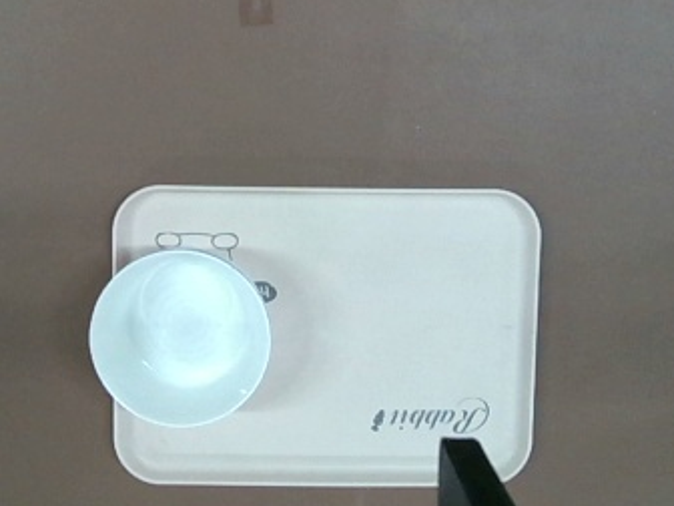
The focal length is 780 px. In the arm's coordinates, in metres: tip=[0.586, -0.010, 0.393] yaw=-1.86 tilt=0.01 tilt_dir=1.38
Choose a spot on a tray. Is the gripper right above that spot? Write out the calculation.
Tray: at (400, 292)
Going straight down, the gripper lands at: (254, 199)
Error right in the picture ~ 0.104 m
Error up in the picture ~ -0.070 m
Picture right, in the arm's axes = (cos(yaw), sin(yaw)) = (cos(-1.86), sin(-1.86)) = (-0.285, -0.958)
Picture up, in the arm's axes = (-sin(yaw), cos(yaw)) = (0.958, -0.285)
Move = error right * picture right + error up * picture up = 0.104 * (-0.285, -0.958) + (-0.070) * (0.958, -0.285) = (-0.097, -0.080) m
Goal = tip + move = (0.586, -0.010) + (-0.097, -0.080) = (0.489, -0.090) m
Length of the move = sqrt((-0.097)**2 + (-0.080)**2) = 0.126 m
Lined up (within 0.02 m)? 0.126 >= 0.02, so no
